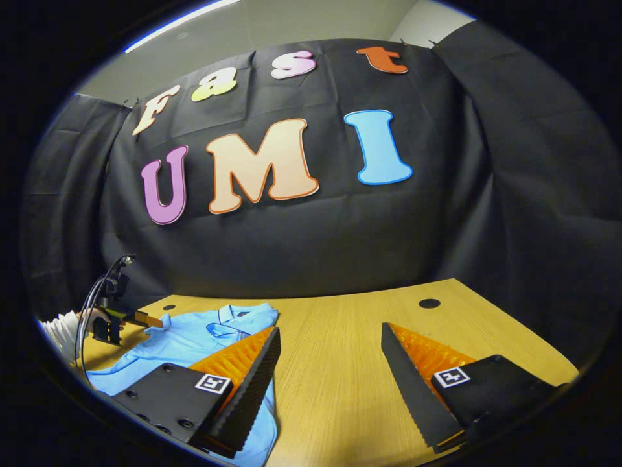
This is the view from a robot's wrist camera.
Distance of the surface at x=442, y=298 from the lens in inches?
16.9in
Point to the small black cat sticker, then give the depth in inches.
no small black cat sticker visible
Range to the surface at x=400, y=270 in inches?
22.8in
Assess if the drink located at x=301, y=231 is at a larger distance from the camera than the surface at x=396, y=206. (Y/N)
can't see any drink
